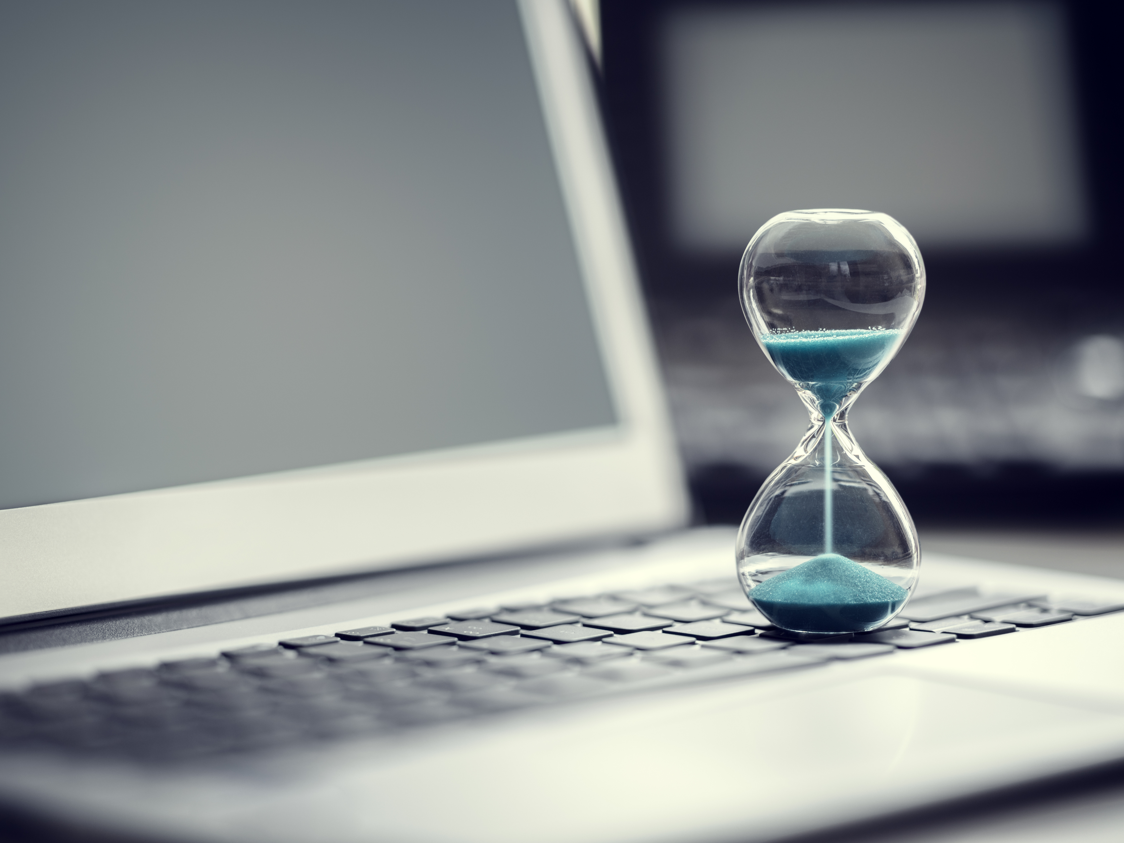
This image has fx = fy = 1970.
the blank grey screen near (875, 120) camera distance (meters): 1.36
